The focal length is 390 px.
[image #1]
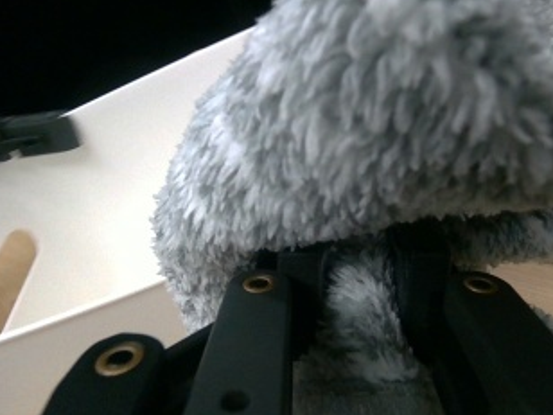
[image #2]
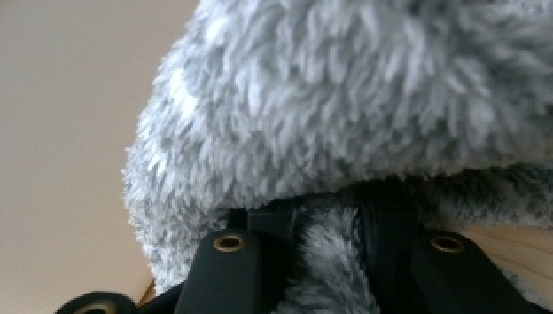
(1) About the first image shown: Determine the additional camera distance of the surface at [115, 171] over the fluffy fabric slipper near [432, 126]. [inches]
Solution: It's 10.3 inches farther away.
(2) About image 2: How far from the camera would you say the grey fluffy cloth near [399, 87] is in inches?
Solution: Roughly 2.2 inches from the viewpoint.
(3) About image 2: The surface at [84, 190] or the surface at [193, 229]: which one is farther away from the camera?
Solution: The surface at [84, 190] is more distant.
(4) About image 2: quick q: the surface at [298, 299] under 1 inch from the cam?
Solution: No
